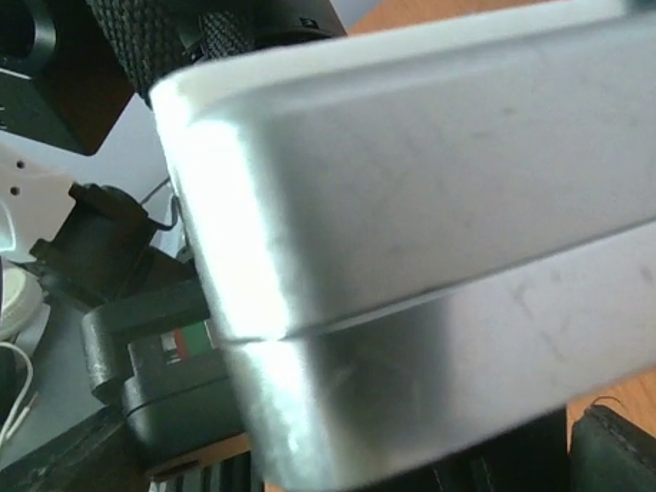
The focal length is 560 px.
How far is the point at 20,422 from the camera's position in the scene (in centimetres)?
65.5

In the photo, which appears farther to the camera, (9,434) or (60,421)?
(9,434)

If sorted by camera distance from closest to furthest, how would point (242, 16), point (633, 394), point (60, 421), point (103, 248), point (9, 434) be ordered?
point (242, 16) → point (633, 394) → point (103, 248) → point (60, 421) → point (9, 434)

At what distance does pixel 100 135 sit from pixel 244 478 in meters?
0.250

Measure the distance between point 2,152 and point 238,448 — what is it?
1.145 feet

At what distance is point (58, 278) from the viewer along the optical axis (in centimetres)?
39.5

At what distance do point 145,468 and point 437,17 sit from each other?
47.3 centimetres

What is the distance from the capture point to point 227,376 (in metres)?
0.087

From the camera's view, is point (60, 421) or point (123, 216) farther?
point (60, 421)

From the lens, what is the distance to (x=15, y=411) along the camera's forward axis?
2.166 ft

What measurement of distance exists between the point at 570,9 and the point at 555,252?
1.9 cm

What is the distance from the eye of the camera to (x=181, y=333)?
91 mm

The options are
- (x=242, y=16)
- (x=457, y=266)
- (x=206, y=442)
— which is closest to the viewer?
(x=457, y=266)

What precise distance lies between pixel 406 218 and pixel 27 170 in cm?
40.4

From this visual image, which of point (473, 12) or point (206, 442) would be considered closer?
point (206, 442)

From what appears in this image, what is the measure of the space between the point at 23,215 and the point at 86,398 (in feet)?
0.860

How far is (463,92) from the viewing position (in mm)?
34

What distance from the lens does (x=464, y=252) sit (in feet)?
0.106

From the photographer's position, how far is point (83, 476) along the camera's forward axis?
0.248 feet

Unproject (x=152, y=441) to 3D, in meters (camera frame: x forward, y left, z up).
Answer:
(0.084, 0.026, -0.029)

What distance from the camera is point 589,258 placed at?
0.109ft

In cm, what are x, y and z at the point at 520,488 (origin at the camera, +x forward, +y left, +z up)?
(8.8, -3.1, -3.9)

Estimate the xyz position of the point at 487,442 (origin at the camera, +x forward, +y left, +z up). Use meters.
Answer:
(0.088, -0.025, -0.031)
